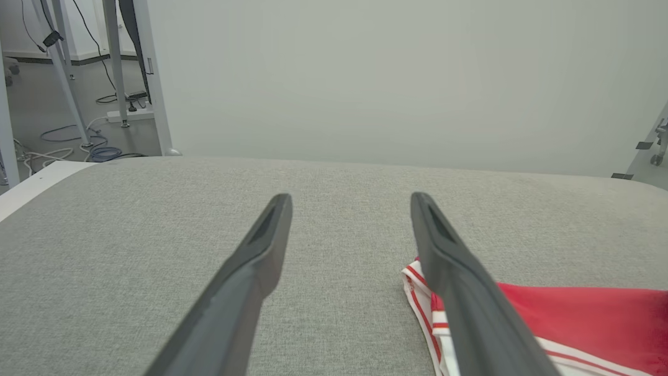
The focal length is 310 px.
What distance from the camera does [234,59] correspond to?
0.645 metres

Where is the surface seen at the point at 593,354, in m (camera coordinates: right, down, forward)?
(0.204, 0.131, 0.226)

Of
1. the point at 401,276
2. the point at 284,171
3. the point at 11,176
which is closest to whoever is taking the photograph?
the point at 401,276

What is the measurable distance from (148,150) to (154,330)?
128.6 cm

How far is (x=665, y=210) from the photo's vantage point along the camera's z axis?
1.520 feet

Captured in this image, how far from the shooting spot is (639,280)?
1.006 feet

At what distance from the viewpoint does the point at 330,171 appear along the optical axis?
47.2cm

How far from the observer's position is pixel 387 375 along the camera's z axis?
21.6 centimetres

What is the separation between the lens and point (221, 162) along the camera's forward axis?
1.558 feet

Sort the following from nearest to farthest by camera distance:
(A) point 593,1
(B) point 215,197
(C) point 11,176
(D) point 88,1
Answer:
(B) point 215,197 → (A) point 593,1 → (C) point 11,176 → (D) point 88,1

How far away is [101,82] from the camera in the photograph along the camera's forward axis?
2.122 m

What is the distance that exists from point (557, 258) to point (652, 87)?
666mm

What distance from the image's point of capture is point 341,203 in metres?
0.385

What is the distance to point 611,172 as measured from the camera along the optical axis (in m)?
0.768

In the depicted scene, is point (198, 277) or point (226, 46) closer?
point (198, 277)

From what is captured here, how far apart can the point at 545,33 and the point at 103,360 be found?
33.22 inches

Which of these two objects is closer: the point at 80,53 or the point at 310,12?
the point at 310,12

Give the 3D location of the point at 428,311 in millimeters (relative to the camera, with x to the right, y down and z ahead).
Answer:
(78, 101, 247)

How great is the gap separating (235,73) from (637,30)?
86.8 cm

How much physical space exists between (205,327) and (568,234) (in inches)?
17.36

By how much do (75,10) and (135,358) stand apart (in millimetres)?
3222

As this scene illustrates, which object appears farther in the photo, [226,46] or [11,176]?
[11,176]

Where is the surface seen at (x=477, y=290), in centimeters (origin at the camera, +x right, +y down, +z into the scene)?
(3.3, 2.4, 6.9)
